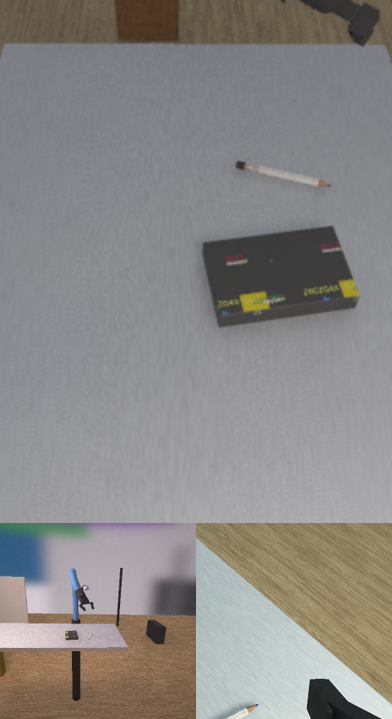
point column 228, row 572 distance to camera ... 0.40 metres.
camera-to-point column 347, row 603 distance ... 1.52 metres.
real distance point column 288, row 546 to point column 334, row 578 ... 0.30 metres.
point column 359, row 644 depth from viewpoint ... 1.44 metres.
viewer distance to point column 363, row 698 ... 0.36 metres.
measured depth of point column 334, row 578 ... 1.57 metres.
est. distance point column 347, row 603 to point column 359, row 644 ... 0.21 metres.
